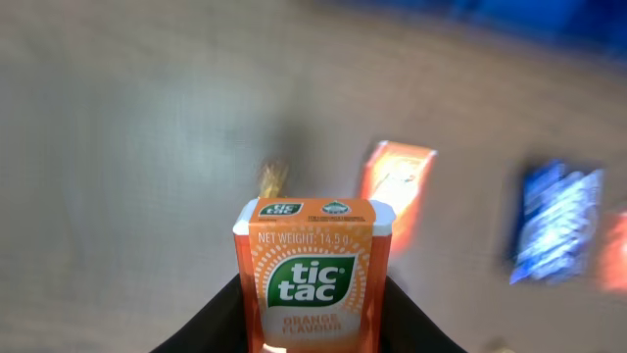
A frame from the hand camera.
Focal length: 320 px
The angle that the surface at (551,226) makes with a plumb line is 88°.
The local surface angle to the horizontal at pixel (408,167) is 0°.
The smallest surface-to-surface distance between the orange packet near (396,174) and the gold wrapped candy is 46 mm.
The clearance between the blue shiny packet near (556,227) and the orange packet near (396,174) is 65 mm.
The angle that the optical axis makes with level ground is 81°.
